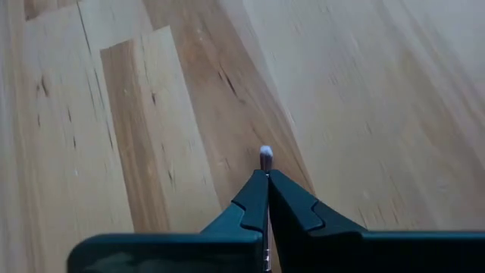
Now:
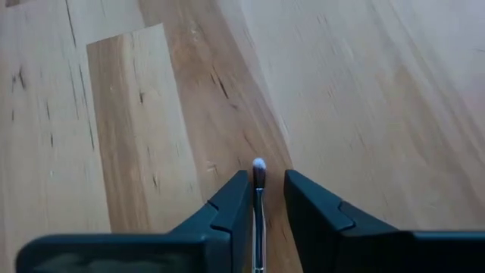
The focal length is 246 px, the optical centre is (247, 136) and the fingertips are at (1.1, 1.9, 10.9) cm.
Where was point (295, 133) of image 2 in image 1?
[301, 122]
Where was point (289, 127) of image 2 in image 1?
[295, 118]
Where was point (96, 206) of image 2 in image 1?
[118, 202]
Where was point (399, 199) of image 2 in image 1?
[409, 185]
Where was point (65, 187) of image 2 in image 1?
[89, 185]
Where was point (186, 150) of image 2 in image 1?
[198, 146]
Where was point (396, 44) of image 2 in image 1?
[401, 29]
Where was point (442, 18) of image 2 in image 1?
out of view
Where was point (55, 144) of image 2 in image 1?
[77, 145]
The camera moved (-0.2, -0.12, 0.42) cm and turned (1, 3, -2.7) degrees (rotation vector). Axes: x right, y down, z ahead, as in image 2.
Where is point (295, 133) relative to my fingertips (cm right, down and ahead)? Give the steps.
Match in image 1: (301, 122)
Lens distortion: small
Without the rotation = (301, 122) rotated by (-1, -3, 2.7) degrees = (288, 129)
Parallax in x = 288 - 295 = -7 px, too small to triangulate
Estimated depth: about 11.7 cm
Right of the camera = (x - centre x) * depth / focal length = (295 - 247) * 11.7 / 246 = 2.3 cm
Down from the camera = (y - centre y) * depth / focal length = (133 - 136) * 11.7 / 246 = -0.1 cm
From the fingertips = (right, down, depth) - fingertips = (2.3, -0.1, 11.7) - (1.1, 1.9, 10.9) = (1.2, -2.0, 0.8) cm
Between the fingers? maybe
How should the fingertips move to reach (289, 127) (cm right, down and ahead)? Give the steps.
Match in image 1: (295, 118)
Lens distortion: small
Without the rotation = (295, 118) rotated by (-1, -3, 2.7) degrees = (282, 124)
Parallax in x = 282 - 289 = -7 px, too small to triangulate
Estimated depth: about 11.7 cm
Right of the camera = (x - centre x) * depth / focal length = (289 - 247) * 11.7 / 246 = 2.0 cm
Down from the camera = (y - centre y) * depth / focal length = (127 - 136) * 11.7 / 246 = -0.4 cm
From the fingertips = (right, down, depth) - fingertips = (2.0, -0.4, 11.7) - (1.1, 1.9, 10.9) = (0.9, -2.3, 0.8) cm
Between the fingers? no
